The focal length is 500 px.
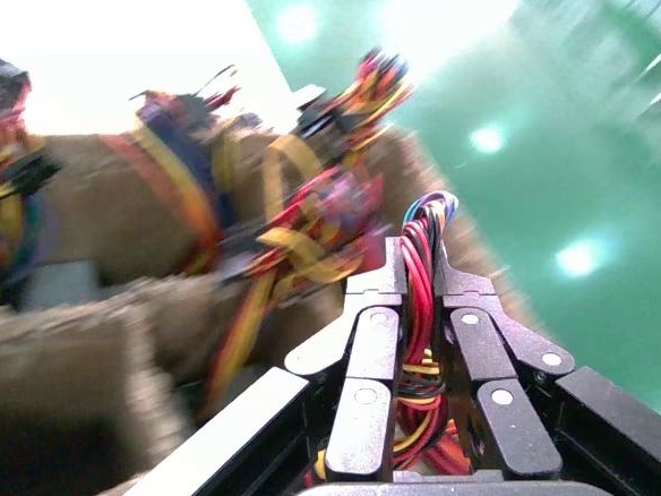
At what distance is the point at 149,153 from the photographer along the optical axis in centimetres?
25.7

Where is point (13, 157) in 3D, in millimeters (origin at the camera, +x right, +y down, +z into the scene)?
(-122, -35, 204)

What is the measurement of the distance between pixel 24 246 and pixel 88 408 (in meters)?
0.09

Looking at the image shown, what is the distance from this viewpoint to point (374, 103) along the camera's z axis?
284 mm

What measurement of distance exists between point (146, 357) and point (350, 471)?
178mm

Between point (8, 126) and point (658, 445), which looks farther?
point (8, 126)

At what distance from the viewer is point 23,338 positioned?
213 mm

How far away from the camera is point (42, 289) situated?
29.3 cm

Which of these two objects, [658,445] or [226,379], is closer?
[658,445]

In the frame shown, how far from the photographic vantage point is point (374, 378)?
9.2cm

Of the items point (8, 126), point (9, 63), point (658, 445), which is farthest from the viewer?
point (9, 63)

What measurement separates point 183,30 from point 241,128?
544 mm

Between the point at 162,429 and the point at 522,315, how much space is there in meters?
0.19

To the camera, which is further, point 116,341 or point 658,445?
point 116,341

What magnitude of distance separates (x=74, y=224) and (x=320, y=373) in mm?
234

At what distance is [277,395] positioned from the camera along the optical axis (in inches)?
3.54

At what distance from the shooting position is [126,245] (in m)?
0.31

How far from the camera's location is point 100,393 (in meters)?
0.27

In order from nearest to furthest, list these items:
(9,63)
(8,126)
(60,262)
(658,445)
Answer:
(658,445)
(8,126)
(9,63)
(60,262)

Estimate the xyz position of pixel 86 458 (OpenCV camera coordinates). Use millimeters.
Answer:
(-146, 127, 312)

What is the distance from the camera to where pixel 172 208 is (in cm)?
30.3

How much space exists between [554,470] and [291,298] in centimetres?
18.6

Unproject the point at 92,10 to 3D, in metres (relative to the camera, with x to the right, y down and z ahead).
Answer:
(-0.317, -0.319, 0.696)
